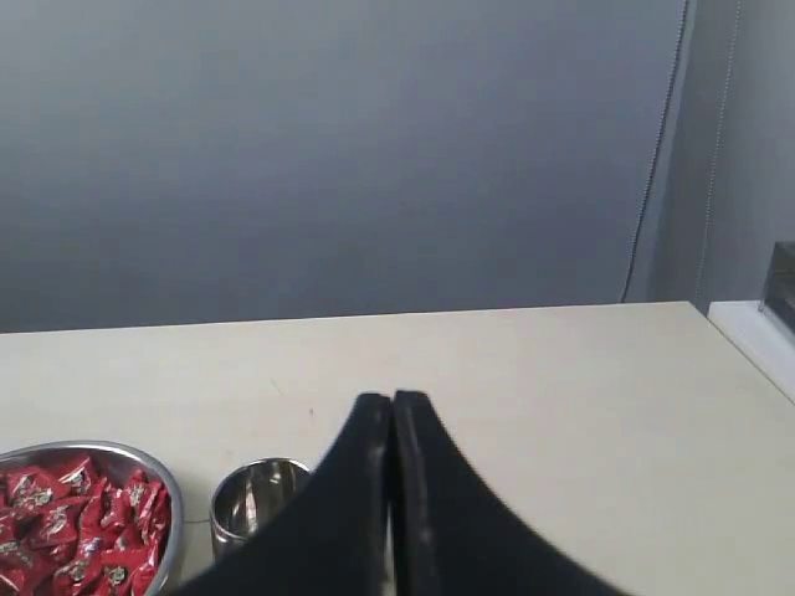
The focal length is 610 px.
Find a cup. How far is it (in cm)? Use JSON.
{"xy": [251, 501], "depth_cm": 41.2}
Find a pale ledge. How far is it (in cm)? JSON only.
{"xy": [758, 342], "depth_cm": 63.3}
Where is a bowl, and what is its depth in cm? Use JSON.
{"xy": [150, 467], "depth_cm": 46.7}
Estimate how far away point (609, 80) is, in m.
0.927
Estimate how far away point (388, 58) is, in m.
0.879
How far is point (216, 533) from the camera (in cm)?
37.1
